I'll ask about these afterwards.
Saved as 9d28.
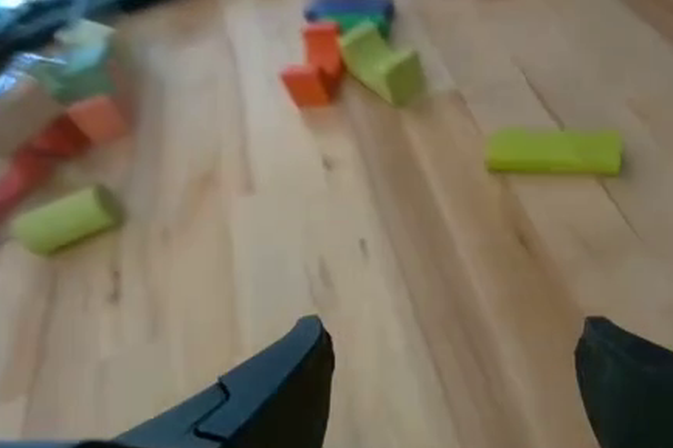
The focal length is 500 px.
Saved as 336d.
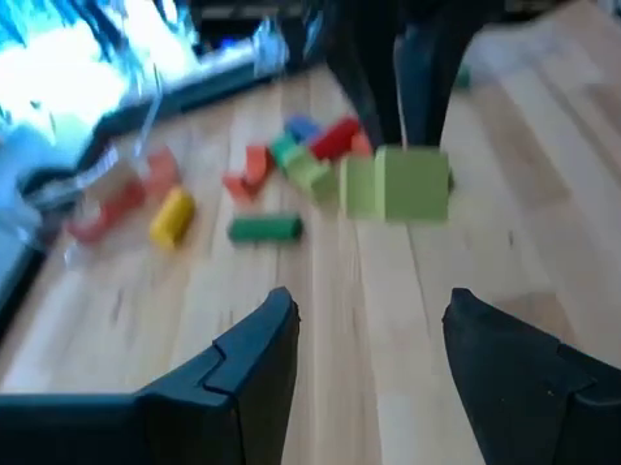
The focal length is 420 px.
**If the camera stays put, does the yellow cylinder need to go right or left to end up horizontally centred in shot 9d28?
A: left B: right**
B

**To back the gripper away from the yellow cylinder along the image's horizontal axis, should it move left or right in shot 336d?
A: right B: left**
A

